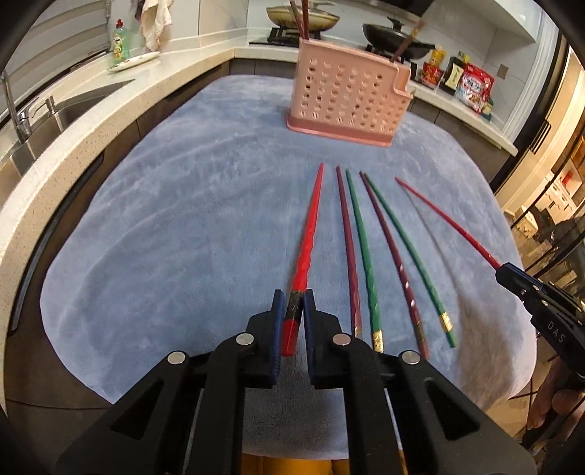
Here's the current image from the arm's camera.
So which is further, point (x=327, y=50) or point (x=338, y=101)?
point (x=338, y=101)
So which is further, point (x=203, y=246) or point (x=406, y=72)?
point (x=406, y=72)
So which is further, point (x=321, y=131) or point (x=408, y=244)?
point (x=321, y=131)
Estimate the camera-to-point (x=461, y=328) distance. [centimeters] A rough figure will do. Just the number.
18
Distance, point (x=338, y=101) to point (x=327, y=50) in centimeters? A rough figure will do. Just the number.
8
